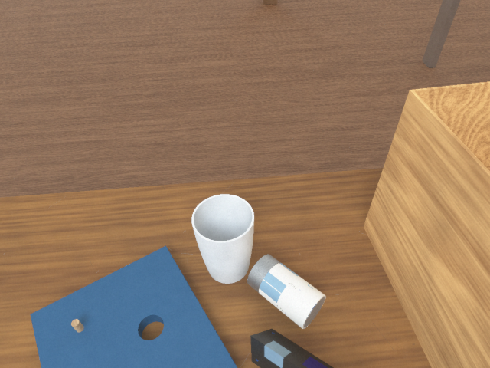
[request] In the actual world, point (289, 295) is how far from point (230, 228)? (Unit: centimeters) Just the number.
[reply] 9
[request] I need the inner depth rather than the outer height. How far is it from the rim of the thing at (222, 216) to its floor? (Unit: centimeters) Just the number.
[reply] 7
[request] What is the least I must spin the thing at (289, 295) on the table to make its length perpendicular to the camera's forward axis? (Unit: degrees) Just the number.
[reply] 43
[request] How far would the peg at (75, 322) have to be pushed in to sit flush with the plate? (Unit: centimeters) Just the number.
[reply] 1
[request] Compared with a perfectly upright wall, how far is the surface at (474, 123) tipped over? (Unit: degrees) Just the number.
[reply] 0
